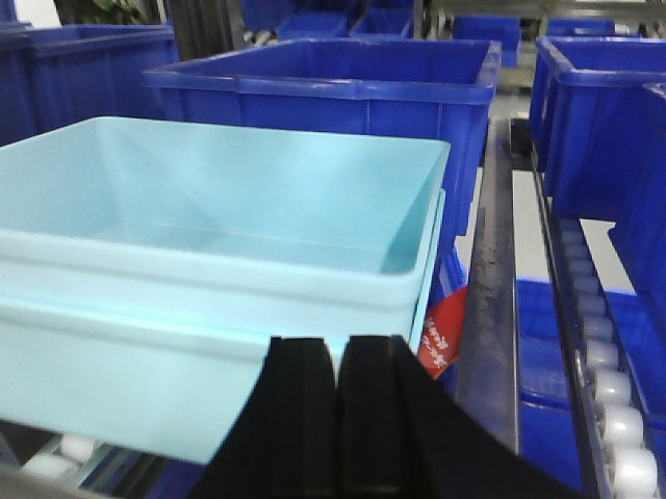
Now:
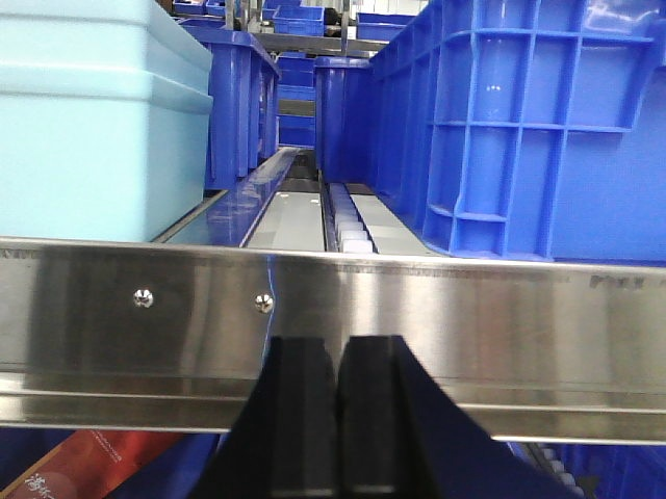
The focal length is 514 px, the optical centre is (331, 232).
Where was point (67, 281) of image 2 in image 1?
out of view
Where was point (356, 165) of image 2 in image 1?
[597, 200]
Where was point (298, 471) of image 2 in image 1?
on the gripper
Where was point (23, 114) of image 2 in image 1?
hidden
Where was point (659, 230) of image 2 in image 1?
out of view
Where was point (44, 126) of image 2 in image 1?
hidden
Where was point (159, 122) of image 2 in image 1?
hidden
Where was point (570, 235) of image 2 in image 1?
out of view
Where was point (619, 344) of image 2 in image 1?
out of view
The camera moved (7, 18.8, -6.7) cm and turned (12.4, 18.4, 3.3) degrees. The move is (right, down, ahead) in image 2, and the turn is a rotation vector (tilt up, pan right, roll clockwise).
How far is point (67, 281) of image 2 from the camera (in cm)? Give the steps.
Same point in image 1: out of view, so can't triangulate
Depth ≈ 23.5 cm
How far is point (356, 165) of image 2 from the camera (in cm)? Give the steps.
Same point in image 1: (597, 200)
Lens distortion: small
With the camera's turn undone = (597, 200) rotated by (-12.4, -18.4, -3.3) degrees = (414, 301)
Parallax in y = 301 - 165 = 136 px
Pixels from centre = 301 - 232 = 69 px
Depth = (focal length · move down - pixels from centre · move ahead) / parallax = (514 · 18.8 - 69 · (-6.7)) / 136 = (9663.2 - (-462.3)) / 136 = 10125.5 / 136 = 74.5 cm
